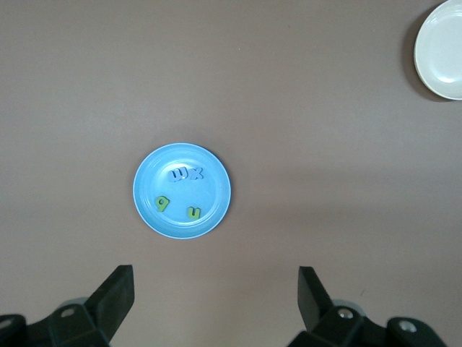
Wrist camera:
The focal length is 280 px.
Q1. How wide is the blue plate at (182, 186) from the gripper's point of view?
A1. roughly 0.199 meters

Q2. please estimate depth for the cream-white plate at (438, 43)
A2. roughly 0.567 meters

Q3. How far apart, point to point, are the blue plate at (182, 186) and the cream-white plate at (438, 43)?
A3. roughly 0.603 meters

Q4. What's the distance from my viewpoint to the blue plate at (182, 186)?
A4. roughly 0.591 meters

